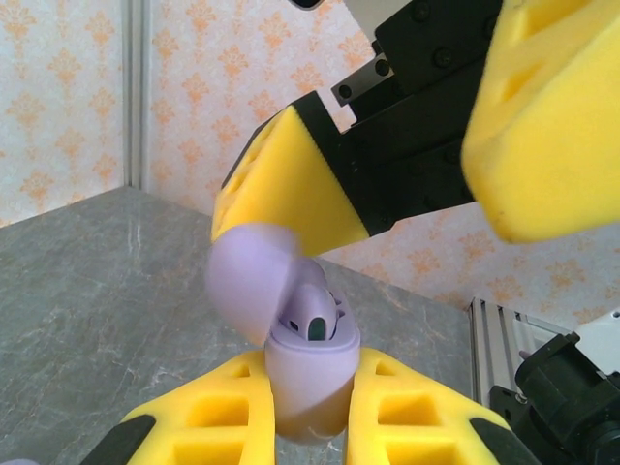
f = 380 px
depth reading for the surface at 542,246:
60.4 centimeters
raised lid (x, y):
250,281
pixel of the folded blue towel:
not visible
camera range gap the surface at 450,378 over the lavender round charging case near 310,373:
41.4 centimeters
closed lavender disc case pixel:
no closed lavender disc case visible
